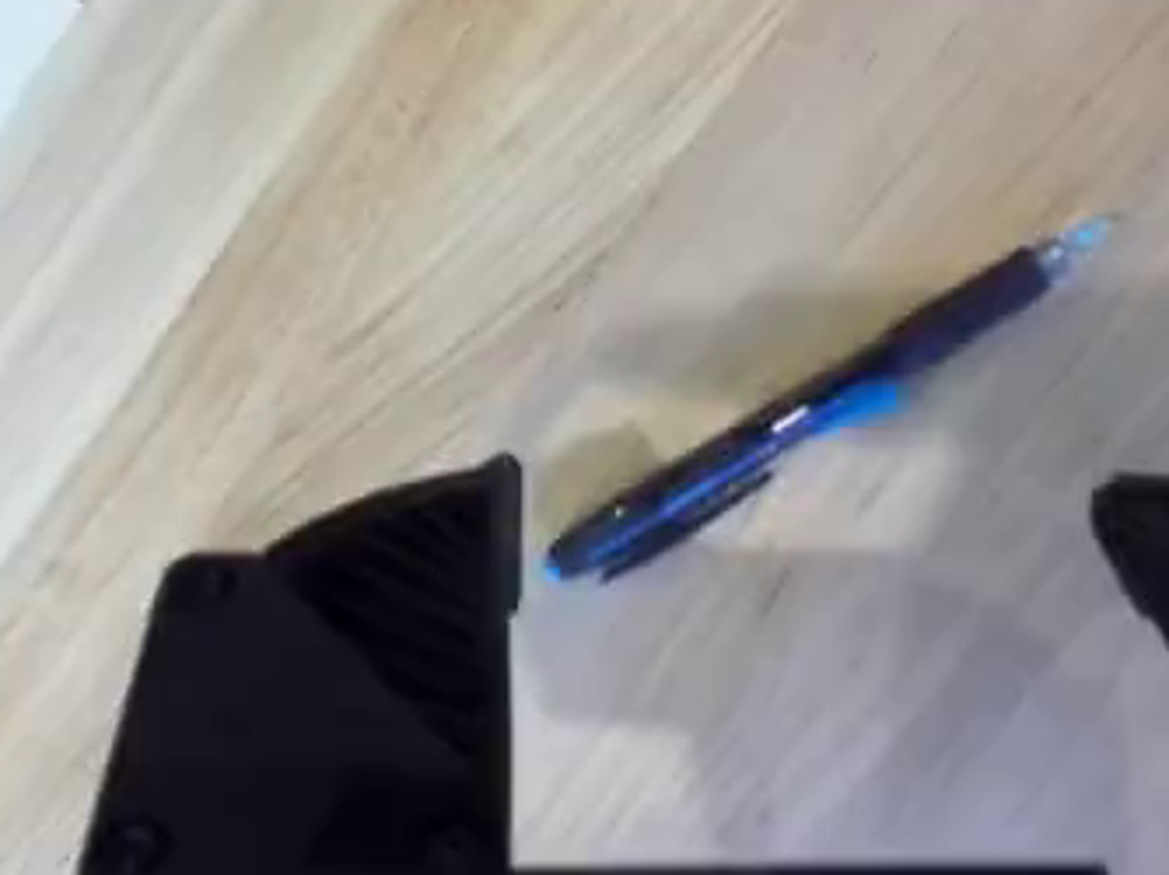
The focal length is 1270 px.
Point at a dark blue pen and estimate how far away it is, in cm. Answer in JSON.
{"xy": [659, 512], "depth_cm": 29.3}
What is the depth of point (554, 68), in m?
0.323
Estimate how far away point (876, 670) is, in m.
0.285
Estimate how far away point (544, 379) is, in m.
0.316
